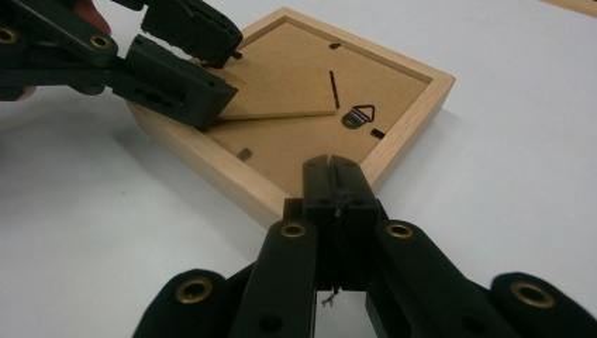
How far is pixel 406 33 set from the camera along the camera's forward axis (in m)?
0.241

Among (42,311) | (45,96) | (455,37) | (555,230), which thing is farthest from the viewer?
(455,37)

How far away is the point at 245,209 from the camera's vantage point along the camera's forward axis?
0.132 meters

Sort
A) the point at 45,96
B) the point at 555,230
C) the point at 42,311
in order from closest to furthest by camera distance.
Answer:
1. the point at 42,311
2. the point at 555,230
3. the point at 45,96

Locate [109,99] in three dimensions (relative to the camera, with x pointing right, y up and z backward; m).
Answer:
(-0.119, 0.045, -0.192)

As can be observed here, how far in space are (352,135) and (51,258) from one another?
141 millimetres

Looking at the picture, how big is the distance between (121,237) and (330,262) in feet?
0.345

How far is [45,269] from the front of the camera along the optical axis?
127 millimetres

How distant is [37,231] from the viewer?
0.450 feet

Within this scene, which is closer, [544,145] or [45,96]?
[544,145]

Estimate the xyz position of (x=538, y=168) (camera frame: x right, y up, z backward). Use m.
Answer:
(0.128, 0.001, -0.160)

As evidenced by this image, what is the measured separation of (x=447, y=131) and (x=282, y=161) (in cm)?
11.0

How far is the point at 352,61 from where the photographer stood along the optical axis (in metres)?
0.171

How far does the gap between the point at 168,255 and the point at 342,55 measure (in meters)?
0.138

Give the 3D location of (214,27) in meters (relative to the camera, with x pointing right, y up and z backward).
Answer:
(-0.038, 0.066, -0.141)

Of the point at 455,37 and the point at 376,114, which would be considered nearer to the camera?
the point at 376,114

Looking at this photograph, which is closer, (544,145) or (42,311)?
(42,311)

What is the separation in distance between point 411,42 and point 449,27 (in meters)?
0.044

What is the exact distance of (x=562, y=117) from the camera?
7.25 inches

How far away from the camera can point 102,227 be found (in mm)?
139

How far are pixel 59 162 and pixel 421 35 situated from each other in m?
0.258

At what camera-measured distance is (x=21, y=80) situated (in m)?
0.095

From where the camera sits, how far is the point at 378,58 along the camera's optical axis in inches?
6.70
